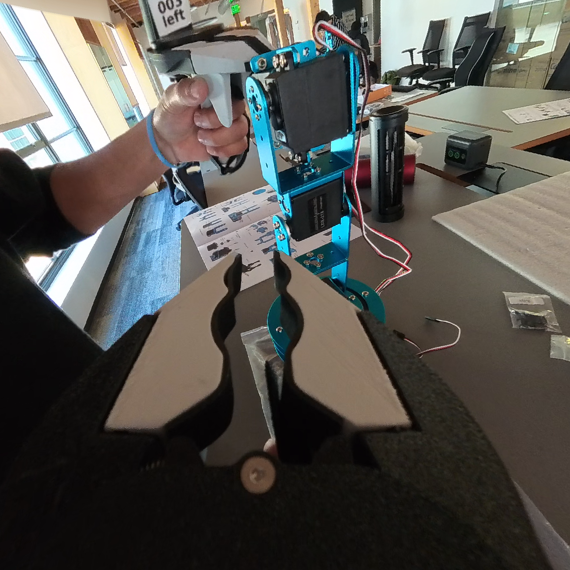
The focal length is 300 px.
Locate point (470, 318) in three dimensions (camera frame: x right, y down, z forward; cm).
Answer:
(21.4, 3.8, 36.7)

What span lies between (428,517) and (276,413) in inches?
9.60

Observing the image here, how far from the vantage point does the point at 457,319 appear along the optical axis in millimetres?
371

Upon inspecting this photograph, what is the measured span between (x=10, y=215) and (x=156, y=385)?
15.15 inches

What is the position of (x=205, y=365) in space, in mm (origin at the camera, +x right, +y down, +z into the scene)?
(-21, 21, 76)

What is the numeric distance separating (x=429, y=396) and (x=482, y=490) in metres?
0.019

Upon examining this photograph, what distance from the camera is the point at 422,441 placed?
0.063m

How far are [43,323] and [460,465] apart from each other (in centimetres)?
27.1

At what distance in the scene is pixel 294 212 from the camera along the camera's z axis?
0.210m

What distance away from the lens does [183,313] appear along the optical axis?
0.301 feet

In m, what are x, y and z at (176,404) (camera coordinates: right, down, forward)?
(-0.025, 0.027, 0.066)

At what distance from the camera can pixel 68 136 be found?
361.7 centimetres

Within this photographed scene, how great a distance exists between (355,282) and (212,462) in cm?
23.9

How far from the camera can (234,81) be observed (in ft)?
0.872

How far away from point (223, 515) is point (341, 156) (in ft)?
0.695

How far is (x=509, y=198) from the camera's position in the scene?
0.533m

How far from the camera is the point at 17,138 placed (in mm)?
2601

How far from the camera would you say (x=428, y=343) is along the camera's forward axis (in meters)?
0.351
